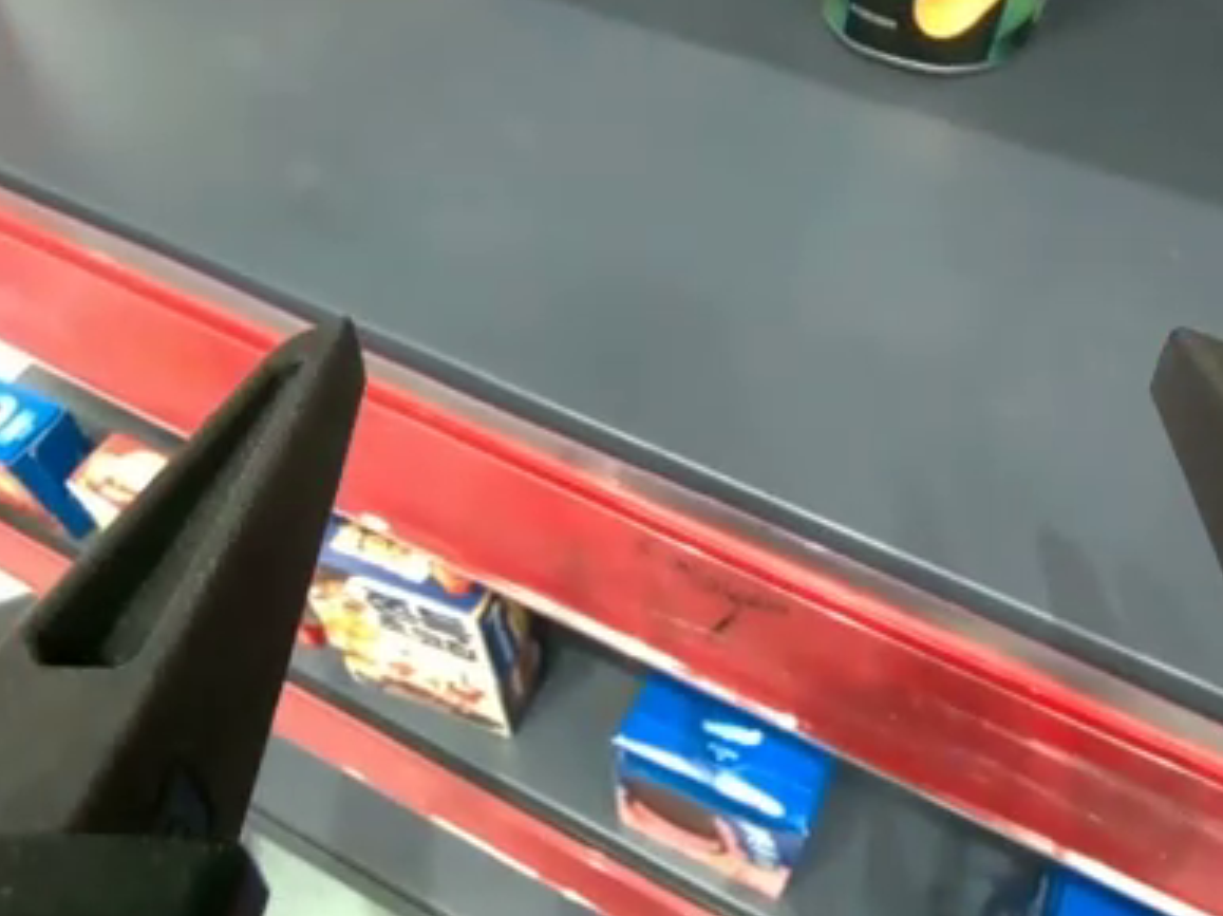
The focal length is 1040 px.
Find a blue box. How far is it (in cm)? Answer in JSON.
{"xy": [720, 781], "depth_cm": 43.2}
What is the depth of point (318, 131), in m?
0.303
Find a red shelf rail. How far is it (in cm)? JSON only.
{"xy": [1094, 771], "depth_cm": 23.1}
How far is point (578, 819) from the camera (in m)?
0.532
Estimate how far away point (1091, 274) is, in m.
0.287
